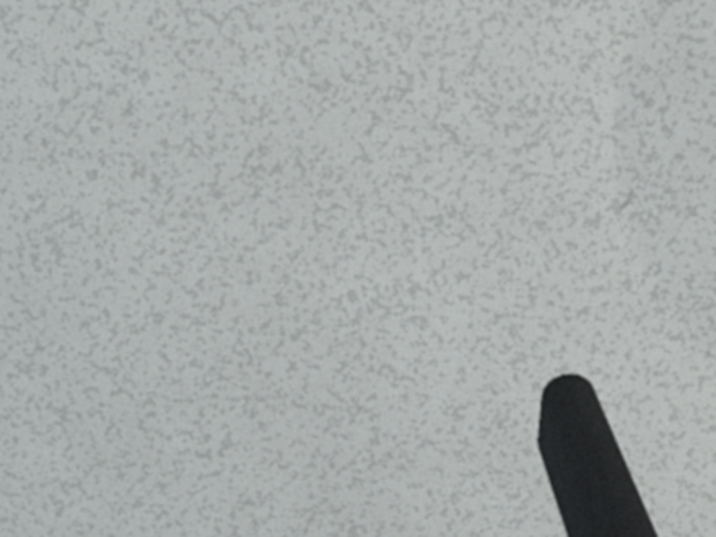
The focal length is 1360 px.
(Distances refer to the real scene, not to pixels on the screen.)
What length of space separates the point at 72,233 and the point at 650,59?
0.353 ft

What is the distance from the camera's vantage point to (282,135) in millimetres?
243

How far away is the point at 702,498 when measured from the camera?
27.4 cm

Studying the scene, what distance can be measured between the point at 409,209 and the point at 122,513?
3.37 inches

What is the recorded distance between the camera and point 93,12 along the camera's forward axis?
23.3 centimetres

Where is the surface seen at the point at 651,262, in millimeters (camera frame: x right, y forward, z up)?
(54, 255, 1)

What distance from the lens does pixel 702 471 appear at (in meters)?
0.271

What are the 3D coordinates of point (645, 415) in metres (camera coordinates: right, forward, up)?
(0.055, 0.266, -0.028)

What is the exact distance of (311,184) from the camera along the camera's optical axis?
246 mm

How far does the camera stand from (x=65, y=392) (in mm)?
260

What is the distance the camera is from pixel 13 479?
0.876 feet

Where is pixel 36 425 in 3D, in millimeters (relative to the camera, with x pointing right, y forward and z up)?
(-63, 263, -31)

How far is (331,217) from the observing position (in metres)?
0.249

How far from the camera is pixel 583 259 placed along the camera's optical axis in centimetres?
25.4
